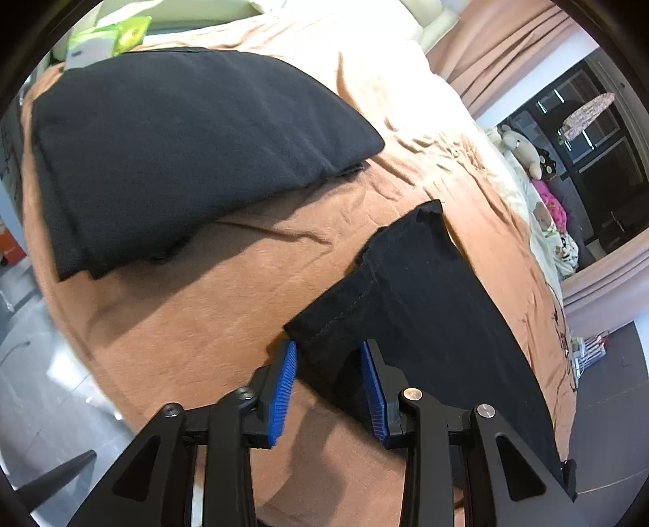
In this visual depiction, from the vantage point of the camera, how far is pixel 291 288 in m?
0.157

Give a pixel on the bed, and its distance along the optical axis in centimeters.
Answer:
[195,324], 10.7 centimeters

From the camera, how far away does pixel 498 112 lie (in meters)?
0.966

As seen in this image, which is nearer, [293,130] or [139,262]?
[139,262]

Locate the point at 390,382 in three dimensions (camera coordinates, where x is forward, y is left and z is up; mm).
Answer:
(85, -24, -38)

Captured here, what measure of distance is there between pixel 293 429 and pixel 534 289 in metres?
0.746

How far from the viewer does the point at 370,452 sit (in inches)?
4.70

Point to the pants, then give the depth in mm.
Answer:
[410,292], 187 mm

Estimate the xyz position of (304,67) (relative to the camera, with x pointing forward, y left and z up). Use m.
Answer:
(0.307, 0.037, 0.361)

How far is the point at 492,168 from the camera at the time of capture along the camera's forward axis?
0.717m

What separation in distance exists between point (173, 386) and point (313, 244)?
133 millimetres

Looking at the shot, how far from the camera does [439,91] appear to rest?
69.7cm

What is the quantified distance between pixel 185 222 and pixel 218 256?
42 mm

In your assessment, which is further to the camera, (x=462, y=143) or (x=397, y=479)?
(x=462, y=143)

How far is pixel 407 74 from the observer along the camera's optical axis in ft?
1.433

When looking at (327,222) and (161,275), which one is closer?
(161,275)

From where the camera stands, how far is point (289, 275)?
0.160 metres

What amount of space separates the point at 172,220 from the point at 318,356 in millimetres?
104

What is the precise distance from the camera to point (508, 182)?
73.4 centimetres
